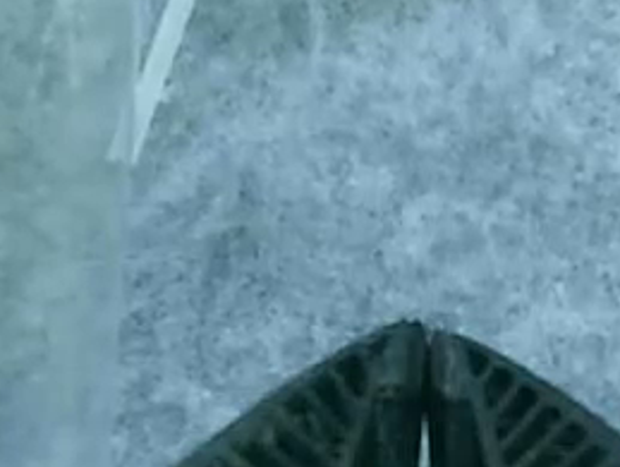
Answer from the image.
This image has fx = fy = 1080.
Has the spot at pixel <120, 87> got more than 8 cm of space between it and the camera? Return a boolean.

true

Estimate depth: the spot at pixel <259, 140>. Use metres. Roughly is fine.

0.14 m

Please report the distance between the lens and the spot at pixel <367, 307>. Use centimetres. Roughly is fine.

14 cm

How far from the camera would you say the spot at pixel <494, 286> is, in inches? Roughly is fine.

5 in

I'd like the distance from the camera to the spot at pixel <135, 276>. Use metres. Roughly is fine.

0.14 m

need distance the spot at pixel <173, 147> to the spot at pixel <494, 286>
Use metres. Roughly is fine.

0.05 m

